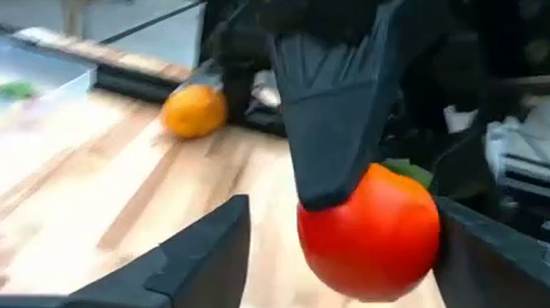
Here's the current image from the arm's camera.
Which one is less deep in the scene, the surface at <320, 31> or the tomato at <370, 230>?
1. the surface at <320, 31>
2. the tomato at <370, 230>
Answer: 2
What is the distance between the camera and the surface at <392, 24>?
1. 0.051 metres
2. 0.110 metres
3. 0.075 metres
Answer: 2
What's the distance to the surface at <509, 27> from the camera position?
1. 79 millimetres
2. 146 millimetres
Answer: 2
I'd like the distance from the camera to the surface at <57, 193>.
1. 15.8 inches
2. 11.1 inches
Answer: 1
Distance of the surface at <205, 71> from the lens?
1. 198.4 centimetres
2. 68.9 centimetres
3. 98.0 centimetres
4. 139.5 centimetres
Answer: 2
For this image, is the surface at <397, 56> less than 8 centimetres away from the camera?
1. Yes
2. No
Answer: 2
